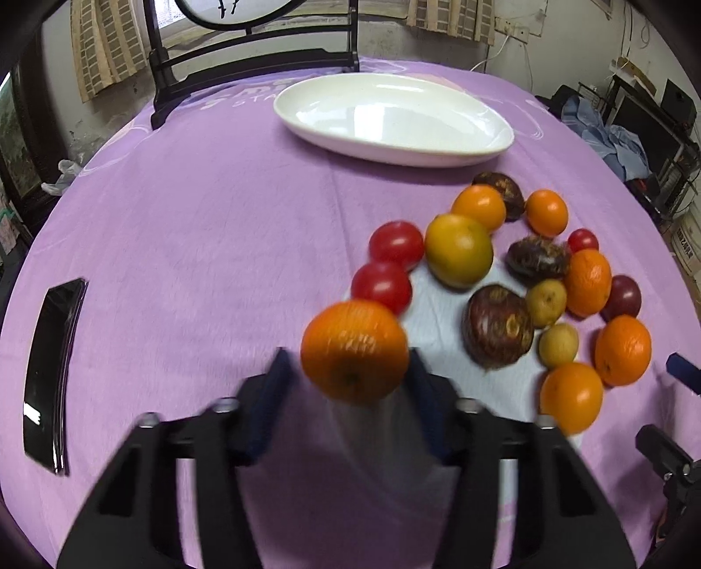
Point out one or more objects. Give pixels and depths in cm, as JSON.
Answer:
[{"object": "purple-clothed bench", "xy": [197, 218], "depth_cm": 17.1}, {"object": "white plate", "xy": [394, 116], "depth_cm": 25.5}]

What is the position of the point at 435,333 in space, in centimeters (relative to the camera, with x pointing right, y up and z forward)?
(4.5, -2.3, 13.0)

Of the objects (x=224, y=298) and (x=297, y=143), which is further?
(x=297, y=143)

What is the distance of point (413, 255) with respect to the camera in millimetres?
137

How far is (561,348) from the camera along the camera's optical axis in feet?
0.340

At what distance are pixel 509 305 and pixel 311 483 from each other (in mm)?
123

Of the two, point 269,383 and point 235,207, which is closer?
point 269,383

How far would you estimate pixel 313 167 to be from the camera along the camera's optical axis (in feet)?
0.658

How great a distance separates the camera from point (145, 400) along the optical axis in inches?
4.13

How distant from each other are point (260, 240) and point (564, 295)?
0.610 ft

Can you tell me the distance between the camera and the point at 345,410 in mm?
111

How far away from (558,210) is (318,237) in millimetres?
179

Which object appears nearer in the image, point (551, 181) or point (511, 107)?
point (551, 181)

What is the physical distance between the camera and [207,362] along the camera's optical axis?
12.0 cm

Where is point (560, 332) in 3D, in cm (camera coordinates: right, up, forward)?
(11.2, -2.3, 10.7)

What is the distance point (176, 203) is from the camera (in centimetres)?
18.2

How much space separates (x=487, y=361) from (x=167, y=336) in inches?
6.61

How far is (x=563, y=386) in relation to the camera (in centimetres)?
8.8
